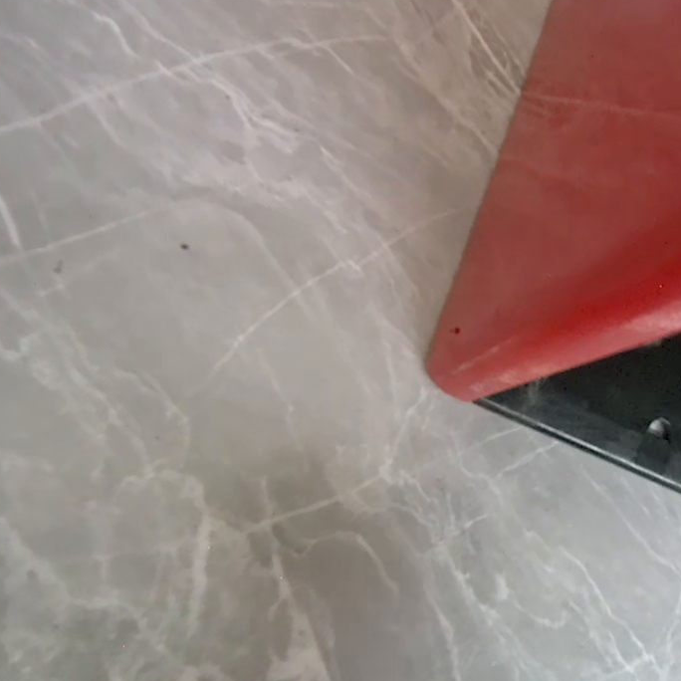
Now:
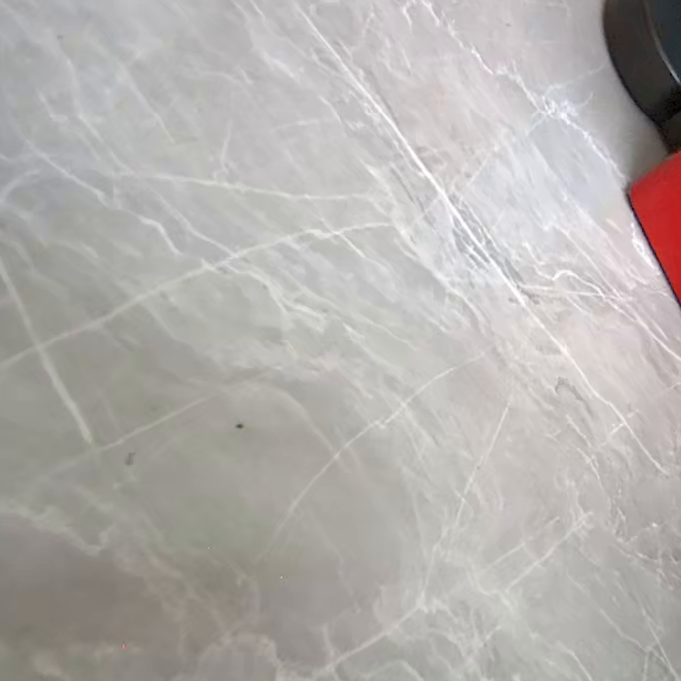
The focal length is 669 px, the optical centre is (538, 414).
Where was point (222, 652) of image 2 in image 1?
[142, 486]
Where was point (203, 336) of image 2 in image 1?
[152, 145]
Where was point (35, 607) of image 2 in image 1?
out of view
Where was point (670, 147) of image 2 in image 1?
out of view
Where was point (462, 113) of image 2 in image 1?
out of view
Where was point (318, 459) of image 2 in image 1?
[273, 293]
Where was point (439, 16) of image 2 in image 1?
out of view
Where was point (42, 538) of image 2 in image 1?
out of view
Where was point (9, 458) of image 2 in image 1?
out of view
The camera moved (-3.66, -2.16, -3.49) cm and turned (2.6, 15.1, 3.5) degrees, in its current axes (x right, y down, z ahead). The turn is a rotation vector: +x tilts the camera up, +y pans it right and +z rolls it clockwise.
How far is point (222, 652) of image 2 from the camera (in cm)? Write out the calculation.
Same point in image 1: (142, 486)
Lens distortion: small, but non-square pixels can throw off triangulation
Estimated depth ≈ 13.2 cm
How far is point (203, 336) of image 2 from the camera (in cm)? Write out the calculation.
Same point in image 1: (152, 145)
Lens distortion: small, but non-square pixels can throw off triangulation
Estimated depth ≈ 14.0 cm
